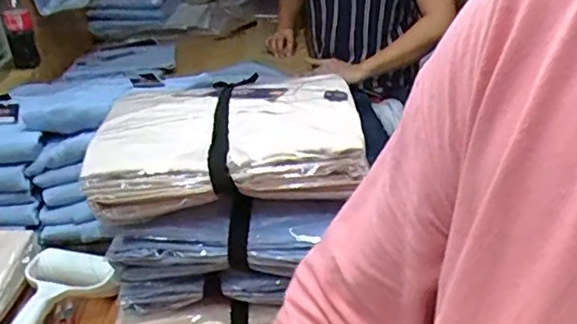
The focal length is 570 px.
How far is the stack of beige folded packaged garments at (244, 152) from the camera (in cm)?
57.6
